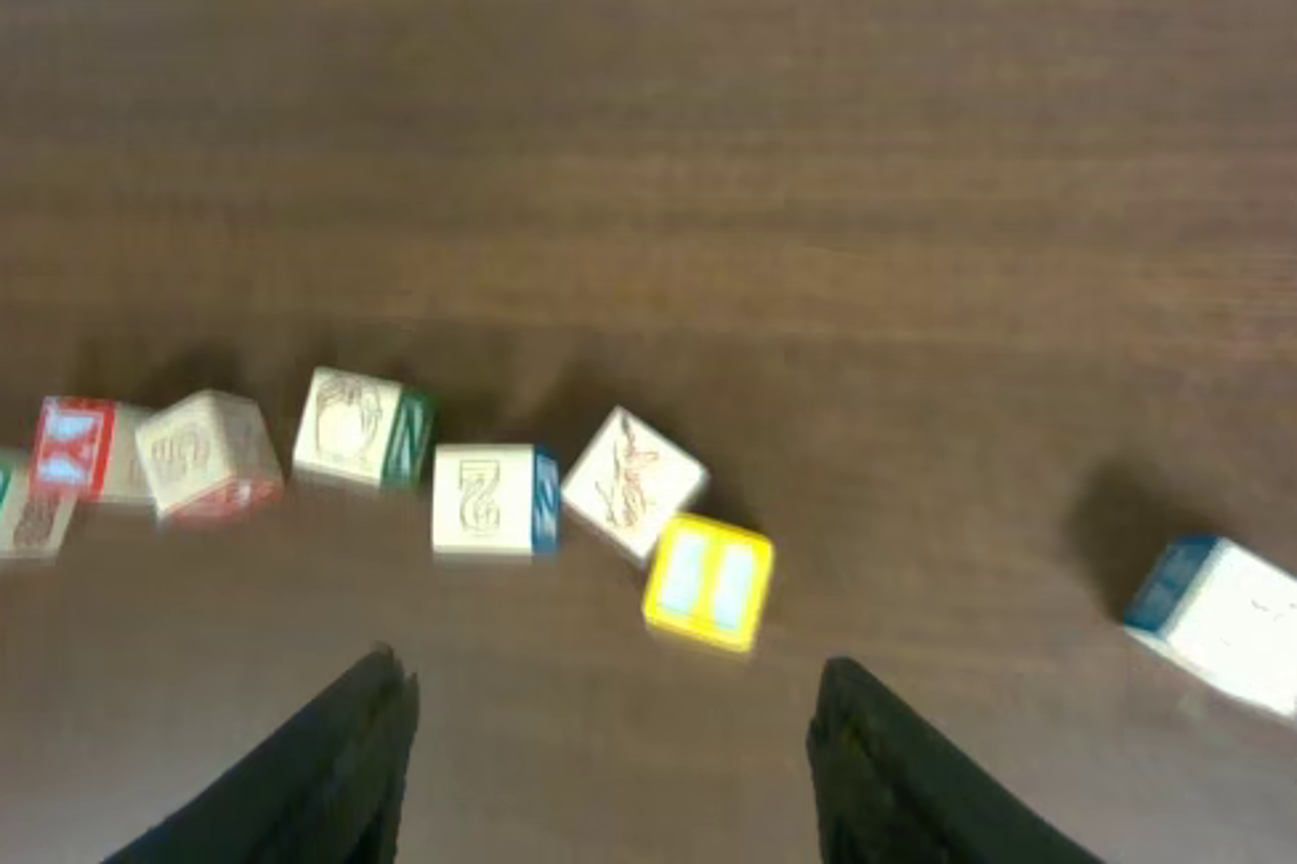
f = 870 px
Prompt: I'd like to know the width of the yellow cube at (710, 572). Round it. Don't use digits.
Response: one inch

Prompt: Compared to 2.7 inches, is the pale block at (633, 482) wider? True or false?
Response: false

